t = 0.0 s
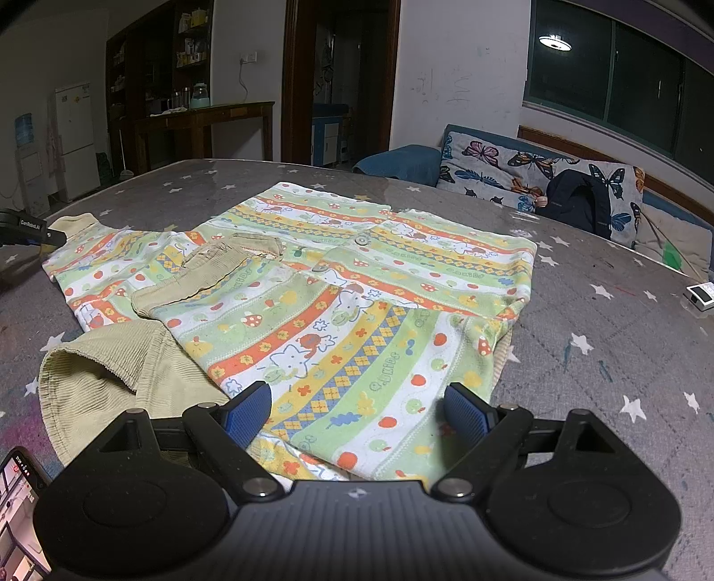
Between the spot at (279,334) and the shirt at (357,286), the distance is 82 mm.
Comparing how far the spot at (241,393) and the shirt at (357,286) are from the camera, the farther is the shirt at (357,286).
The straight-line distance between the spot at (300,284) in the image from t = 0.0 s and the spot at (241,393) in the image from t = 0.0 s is 122 mm.
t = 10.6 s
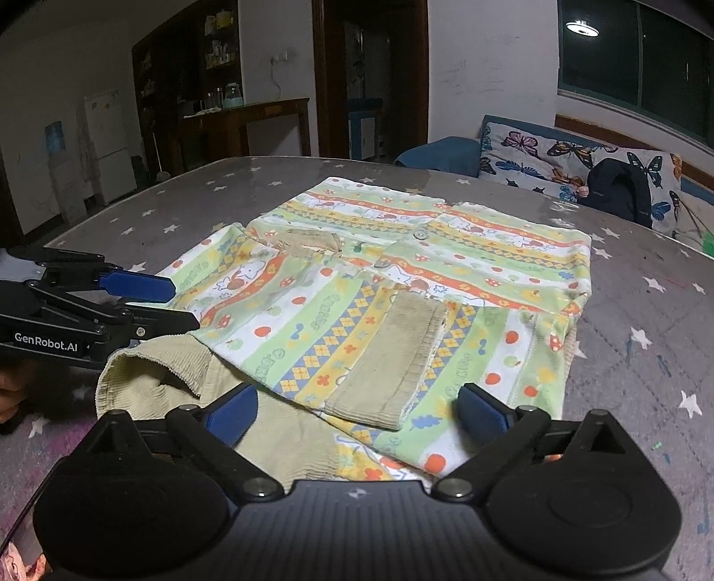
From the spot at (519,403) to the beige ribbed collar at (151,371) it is 178 mm.
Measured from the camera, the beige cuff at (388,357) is 172 mm away.
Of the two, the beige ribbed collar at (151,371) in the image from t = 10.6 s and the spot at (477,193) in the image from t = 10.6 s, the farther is the spot at (477,193) in the image from t = 10.6 s.
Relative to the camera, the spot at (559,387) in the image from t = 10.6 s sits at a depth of 140 mm.
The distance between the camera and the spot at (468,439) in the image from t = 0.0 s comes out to 109 mm.
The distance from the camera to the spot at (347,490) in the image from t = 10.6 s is 56 mm.
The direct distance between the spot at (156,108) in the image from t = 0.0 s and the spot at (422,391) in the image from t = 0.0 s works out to 4740 mm.
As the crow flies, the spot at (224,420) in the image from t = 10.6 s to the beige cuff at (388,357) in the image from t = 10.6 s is 94 mm.
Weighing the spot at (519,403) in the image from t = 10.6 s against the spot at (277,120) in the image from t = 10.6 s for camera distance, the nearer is the spot at (519,403) in the image from t = 10.6 s.
